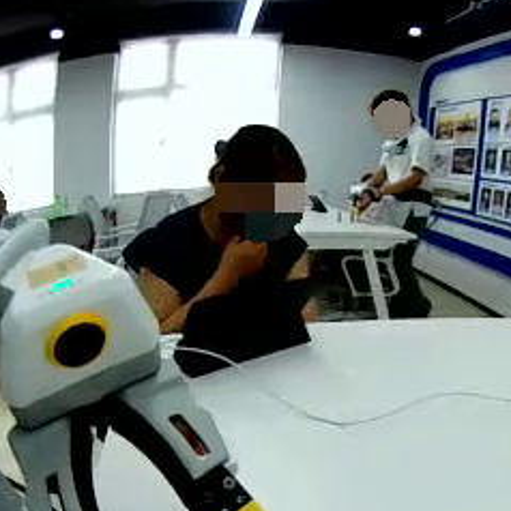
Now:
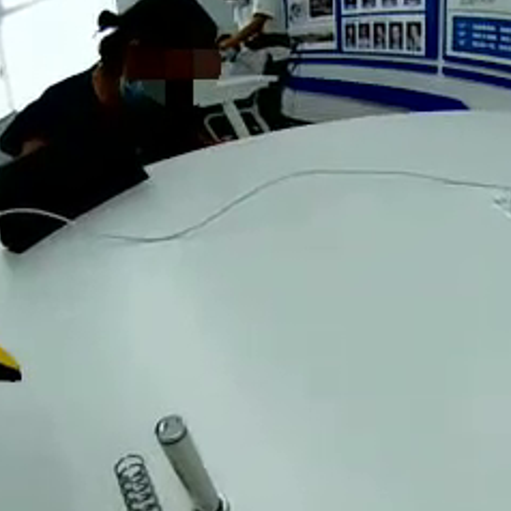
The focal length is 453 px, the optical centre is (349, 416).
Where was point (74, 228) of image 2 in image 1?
[244, 374]
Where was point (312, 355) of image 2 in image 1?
out of view
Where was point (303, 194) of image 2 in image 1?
[446, 408]
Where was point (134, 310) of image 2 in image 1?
[310, 487]
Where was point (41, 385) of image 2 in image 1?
out of view
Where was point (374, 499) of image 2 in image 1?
out of view
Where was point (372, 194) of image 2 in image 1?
[500, 422]
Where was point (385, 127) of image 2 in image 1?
out of view
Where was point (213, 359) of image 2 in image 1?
out of view
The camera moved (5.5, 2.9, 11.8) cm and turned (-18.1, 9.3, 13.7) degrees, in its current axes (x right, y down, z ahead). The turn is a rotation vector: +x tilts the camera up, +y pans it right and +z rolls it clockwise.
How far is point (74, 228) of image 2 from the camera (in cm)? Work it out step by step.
In image 1: (244, 374)
Lens distortion: too large to triangulate
Depth by eye ~ 44.8 cm
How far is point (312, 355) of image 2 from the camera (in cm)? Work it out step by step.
In image 1: out of view, so can't triangulate
Depth by eye ~ 26.1 cm
